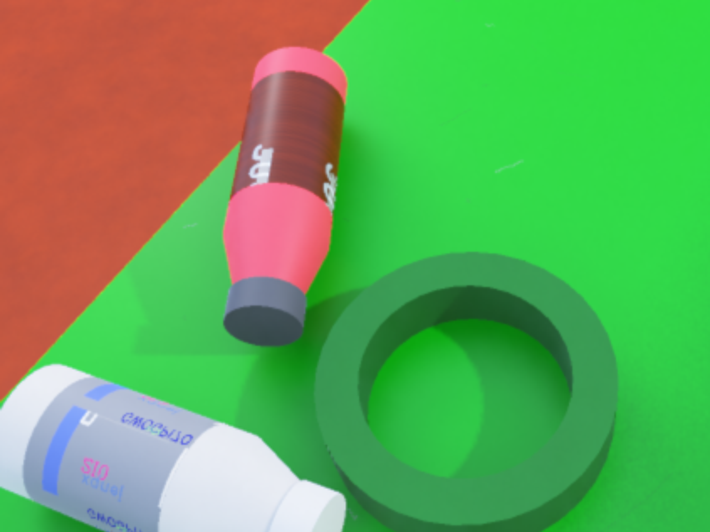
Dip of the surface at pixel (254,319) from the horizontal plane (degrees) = 90
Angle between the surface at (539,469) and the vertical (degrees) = 90
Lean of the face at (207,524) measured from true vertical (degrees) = 47
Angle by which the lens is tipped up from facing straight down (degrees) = 36
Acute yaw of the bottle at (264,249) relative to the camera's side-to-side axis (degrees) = 86
